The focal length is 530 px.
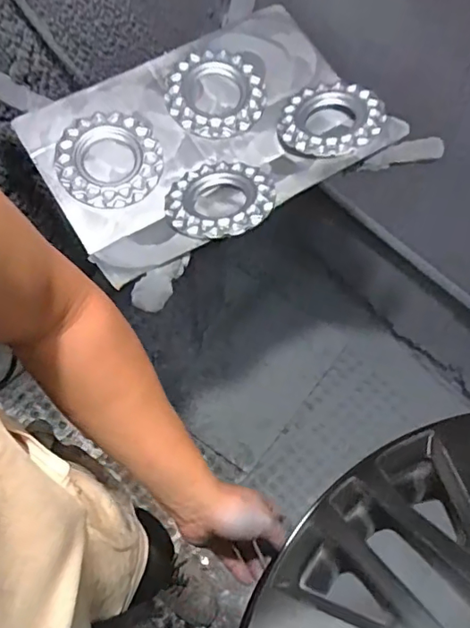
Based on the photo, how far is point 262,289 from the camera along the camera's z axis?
1.67 meters

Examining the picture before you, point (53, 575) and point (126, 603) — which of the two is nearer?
point (53, 575)

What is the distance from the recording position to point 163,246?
813 millimetres

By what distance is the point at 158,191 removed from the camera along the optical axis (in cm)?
88.6

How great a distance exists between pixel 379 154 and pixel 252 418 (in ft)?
2.64

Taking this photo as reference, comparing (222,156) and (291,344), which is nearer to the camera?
(222,156)

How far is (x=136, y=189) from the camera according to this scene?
879 mm

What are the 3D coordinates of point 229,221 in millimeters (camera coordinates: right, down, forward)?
(-10, -128, 814)

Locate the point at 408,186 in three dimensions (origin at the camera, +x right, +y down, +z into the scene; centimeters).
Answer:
(40.4, -28.3, 132.2)

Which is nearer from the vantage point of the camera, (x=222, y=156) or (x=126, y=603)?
(x=126, y=603)

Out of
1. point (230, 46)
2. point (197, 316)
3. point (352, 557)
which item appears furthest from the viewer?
point (197, 316)

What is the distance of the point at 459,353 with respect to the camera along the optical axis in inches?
57.42

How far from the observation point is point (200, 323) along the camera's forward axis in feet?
5.09

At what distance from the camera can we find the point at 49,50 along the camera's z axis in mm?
1123

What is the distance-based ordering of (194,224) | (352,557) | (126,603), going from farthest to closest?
(194,224) → (126,603) → (352,557)

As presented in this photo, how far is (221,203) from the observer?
87.2cm

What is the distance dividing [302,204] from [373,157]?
2.236ft

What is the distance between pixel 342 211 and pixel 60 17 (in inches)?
30.81

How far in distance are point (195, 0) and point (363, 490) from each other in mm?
1405

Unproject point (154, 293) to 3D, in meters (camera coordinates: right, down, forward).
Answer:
(-0.113, -0.022, 0.746)

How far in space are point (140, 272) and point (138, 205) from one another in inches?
5.78

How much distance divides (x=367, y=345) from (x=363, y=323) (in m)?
0.07

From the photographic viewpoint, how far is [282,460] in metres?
1.40
